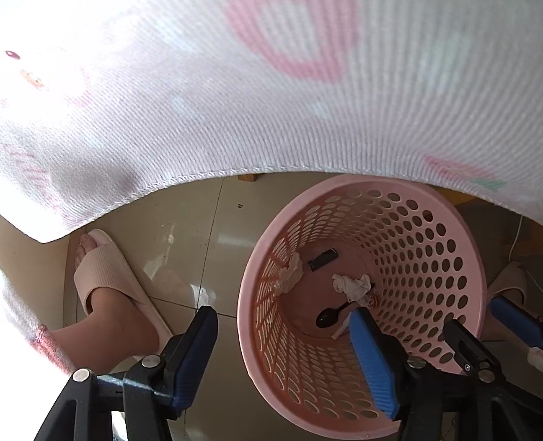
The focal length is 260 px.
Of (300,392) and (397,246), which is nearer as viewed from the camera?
(300,392)

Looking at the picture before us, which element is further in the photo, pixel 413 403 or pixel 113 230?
pixel 113 230

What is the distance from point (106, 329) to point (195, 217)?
22.2cm

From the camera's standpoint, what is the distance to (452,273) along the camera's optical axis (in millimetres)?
225

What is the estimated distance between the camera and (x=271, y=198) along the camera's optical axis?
41.6cm

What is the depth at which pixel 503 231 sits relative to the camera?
412 millimetres

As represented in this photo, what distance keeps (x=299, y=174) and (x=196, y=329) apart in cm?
35.8

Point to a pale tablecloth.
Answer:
[284, 69]

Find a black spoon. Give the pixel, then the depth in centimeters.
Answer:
(328, 317), 38.3 centimeters

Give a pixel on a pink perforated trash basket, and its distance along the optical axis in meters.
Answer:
(469, 257), 0.198 meters

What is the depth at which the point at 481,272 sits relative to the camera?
18.7 centimetres

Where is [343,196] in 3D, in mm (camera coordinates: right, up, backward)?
(66, 23, -229)

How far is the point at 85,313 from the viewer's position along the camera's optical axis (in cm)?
30.7

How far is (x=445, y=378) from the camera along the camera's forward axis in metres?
0.061

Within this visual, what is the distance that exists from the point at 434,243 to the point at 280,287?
0.217 metres

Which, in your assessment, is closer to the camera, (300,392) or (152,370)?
(152,370)

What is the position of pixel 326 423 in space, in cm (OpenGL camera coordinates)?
(4.7, -17.5, -16.9)

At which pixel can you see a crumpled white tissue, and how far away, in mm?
(290, 274), 374 mm

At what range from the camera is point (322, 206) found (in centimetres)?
23.7

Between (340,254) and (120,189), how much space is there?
35.5 cm

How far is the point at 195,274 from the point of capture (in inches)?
15.44
